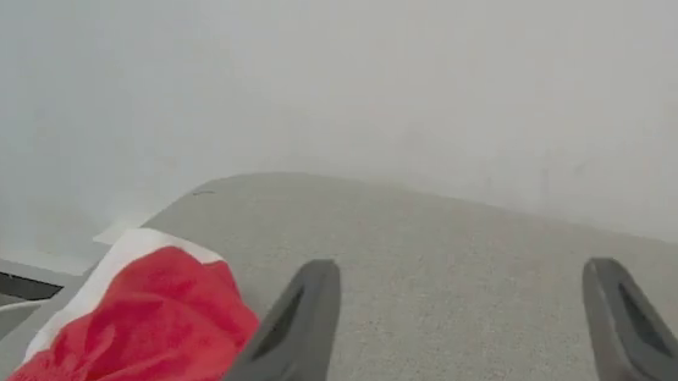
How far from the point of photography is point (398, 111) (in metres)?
0.626

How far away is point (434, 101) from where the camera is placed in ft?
1.992

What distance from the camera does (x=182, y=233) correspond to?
46.3 centimetres

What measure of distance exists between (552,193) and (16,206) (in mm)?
701

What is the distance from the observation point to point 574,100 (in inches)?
21.66

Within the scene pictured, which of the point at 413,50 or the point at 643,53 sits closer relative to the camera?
the point at 643,53

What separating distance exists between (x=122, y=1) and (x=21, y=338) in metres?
0.410

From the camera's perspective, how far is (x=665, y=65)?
0.502 meters

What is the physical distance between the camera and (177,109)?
72.6 centimetres

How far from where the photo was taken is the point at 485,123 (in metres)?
0.597

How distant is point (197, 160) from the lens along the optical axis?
2.469 ft

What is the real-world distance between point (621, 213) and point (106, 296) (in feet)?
1.606

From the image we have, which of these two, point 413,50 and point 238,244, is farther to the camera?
point 413,50

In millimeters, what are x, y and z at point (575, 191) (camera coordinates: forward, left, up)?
(594, -243, -1)

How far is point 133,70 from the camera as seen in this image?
0.720m

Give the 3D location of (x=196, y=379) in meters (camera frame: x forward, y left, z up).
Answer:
(0.263, 0.056, -0.076)

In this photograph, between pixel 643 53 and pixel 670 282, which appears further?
pixel 643 53

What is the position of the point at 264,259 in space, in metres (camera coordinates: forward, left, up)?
(0.415, 0.046, -0.045)

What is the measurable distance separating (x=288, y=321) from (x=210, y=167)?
67.5 centimetres

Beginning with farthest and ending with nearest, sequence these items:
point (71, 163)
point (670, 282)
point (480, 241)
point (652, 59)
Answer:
point (71, 163)
point (652, 59)
point (480, 241)
point (670, 282)

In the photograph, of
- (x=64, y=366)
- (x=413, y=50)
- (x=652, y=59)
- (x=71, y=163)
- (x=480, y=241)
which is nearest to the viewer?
(x=64, y=366)

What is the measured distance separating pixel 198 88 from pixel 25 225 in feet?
1.219

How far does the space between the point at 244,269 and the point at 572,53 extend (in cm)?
34.8
